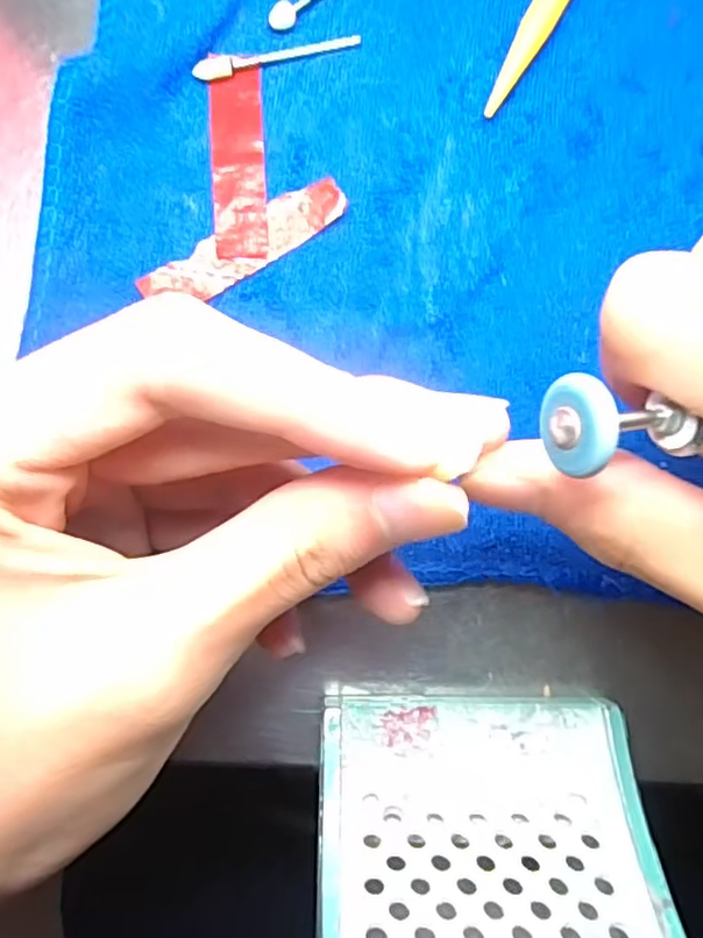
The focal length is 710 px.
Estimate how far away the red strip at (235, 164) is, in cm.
19.1
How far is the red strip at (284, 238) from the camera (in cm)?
18.9
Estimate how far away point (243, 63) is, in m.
0.194
